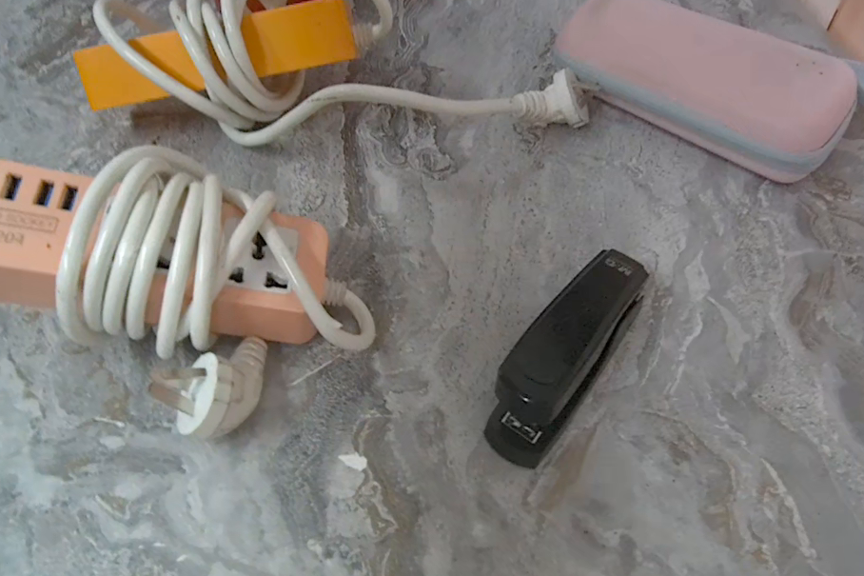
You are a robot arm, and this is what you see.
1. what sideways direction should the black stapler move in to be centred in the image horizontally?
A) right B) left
B
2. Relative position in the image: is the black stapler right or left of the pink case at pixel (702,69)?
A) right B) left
B
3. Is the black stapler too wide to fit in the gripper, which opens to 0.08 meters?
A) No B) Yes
A
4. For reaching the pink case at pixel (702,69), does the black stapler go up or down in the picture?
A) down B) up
B
